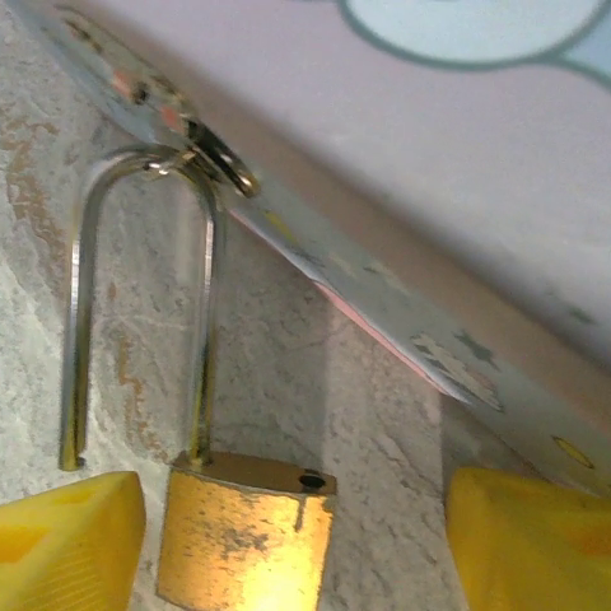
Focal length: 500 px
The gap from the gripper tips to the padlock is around 1.4 cm.
